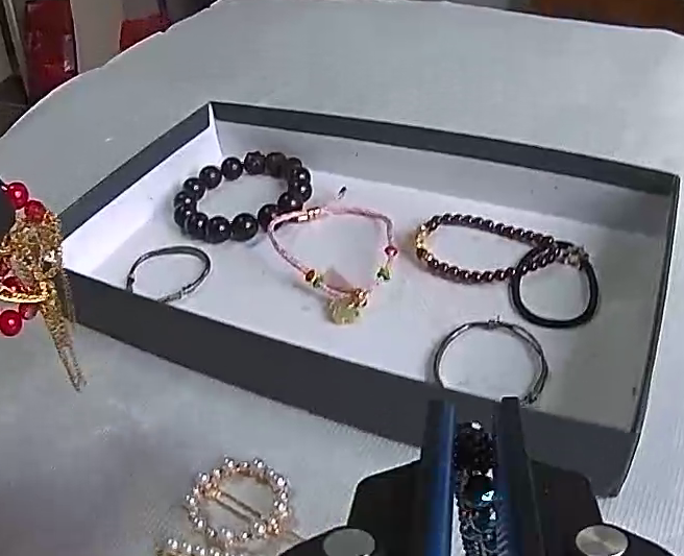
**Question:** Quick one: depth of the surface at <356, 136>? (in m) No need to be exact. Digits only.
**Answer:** 0.37

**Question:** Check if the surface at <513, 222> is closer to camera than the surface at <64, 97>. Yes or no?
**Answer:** yes

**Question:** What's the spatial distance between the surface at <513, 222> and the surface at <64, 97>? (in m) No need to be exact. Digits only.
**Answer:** 0.47

